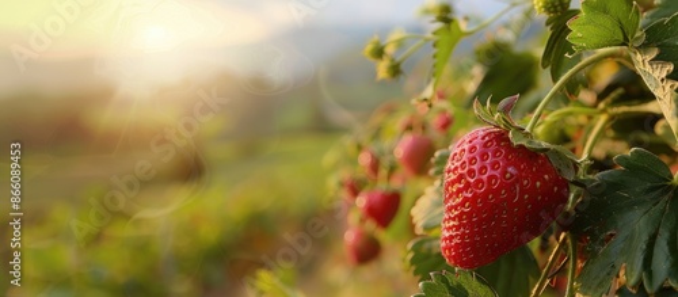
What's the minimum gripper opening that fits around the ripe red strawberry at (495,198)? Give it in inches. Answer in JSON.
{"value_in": 1.3}
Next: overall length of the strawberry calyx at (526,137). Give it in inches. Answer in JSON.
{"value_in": 1.3}
